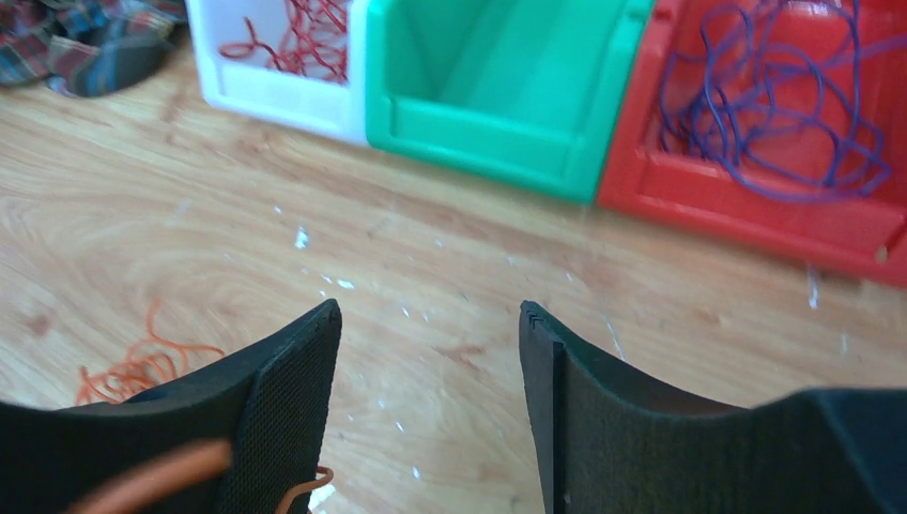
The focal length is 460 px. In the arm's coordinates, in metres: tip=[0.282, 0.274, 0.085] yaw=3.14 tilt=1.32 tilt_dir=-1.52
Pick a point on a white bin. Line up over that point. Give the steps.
White bin: pixel (316, 106)
Where the gripper would land: (468, 364)
Offset right in the picture ≈ -0.075 m
Offset up in the picture ≈ 0.133 m
Picture right, in the arm's axes = (cos(yaw), sin(yaw)) = (cos(3.14), sin(3.14)) = (-1.000, 0.002)
Picture up, in the arm's axes = (-sin(yaw), cos(yaw)) = (-0.002, -1.000)
Move = offset right · picture right + offset up · picture up = -0.075 · (-1.000, 0.002) + 0.133 · (-0.002, -1.000) = (0.075, -0.133) m
Target = tip + move = (0.282, 0.274) + (0.075, -0.133) = (0.357, 0.141) m
Length of the move = √(0.075² + (-0.133)²) = 0.153 m
Lined up before the move (within 0.02 m)? 0.153 ≥ 0.02, so no
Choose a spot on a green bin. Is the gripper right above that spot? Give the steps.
Green bin: pixel (498, 74)
Where the gripper would land: (468, 364)
Offset right in the picture ≈ 0.023 m
Offset up in the picture ≈ 0.172 m
Picture right, in the arm's axes = (cos(yaw), sin(yaw)) = (cos(3.14), sin(3.14)) = (-1.000, 0.002)
Picture up, in the arm's axes = (-sin(yaw), cos(yaw)) = (-0.002, -1.000)
Move = offset right · picture right + offset up · picture up = 0.023 · (-1.000, 0.002) + 0.172 · (-0.002, -1.000) = (-0.023, -0.172) m
Target = tip + move = (0.282, 0.274) + (-0.023, -0.172) = (0.259, 0.102) m
Length of the move = √((-0.023)² + (-0.172)²) = 0.174 m
Lined up (within 0.02 m)? 0.174 ≥ 0.02, so no
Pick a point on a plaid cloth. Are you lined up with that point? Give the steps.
Plaid cloth: pixel (92, 45)
Where the gripper would land: (468, 364)
Offset right in the picture ≈ -0.289 m
Offset up in the picture ≈ 0.254 m
Picture right, in the arm's axes = (cos(yaw), sin(yaw)) = (cos(3.14), sin(3.14)) = (-1.000, 0.002)
Picture up, in the arm's axes = (-sin(yaw), cos(yaw)) = (-0.002, -1.000)
Move = offset right · picture right + offset up · picture up = -0.289 · (-1.000, 0.002) + 0.254 · (-0.002, -1.000) = (0.288, -0.255) m
Target = tip + move = (0.282, 0.274) + (0.288, -0.255) = (0.570, 0.019) m
Length of the move = √(0.288² + (-0.255)²) = 0.385 m
Lined up (within 0.02 m)? 0.385 ≥ 0.02, so no
